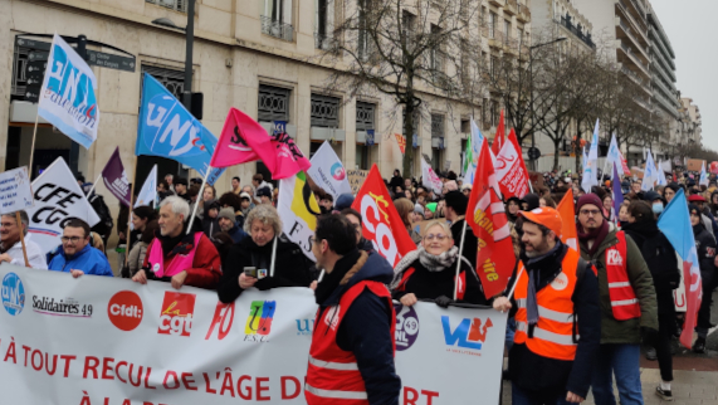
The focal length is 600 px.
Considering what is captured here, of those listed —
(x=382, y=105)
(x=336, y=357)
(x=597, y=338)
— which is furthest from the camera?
(x=382, y=105)

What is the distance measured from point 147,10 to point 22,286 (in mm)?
13562

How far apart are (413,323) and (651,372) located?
3889mm

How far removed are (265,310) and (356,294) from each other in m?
1.80

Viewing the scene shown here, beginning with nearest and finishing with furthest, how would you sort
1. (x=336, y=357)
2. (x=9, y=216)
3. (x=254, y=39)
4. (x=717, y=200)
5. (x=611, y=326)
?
(x=336, y=357) < (x=611, y=326) < (x=9, y=216) < (x=717, y=200) < (x=254, y=39)

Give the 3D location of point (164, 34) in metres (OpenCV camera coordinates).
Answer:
(-5.51, -4.77, 17.11)

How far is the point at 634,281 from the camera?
14.8 ft

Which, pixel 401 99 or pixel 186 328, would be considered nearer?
pixel 186 328

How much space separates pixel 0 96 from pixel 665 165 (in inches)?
1204

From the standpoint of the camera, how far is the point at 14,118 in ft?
45.8

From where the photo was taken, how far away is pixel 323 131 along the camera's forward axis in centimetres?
2328

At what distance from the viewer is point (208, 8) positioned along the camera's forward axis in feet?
60.4

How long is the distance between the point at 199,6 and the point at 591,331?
56.5ft

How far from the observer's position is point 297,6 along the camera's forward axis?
2191 centimetres

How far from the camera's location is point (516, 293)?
4.09m

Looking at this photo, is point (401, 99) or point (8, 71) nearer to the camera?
point (8, 71)

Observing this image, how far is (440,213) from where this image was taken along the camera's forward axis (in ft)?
30.1

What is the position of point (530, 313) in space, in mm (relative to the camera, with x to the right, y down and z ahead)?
(1082, 701, 3759)

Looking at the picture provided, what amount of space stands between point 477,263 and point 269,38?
59.7ft

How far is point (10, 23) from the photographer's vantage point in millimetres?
13641

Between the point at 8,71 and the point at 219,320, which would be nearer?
the point at 219,320

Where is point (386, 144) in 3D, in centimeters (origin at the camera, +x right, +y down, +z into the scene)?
(129, -270, 2743)

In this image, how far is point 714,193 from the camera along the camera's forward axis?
13414mm
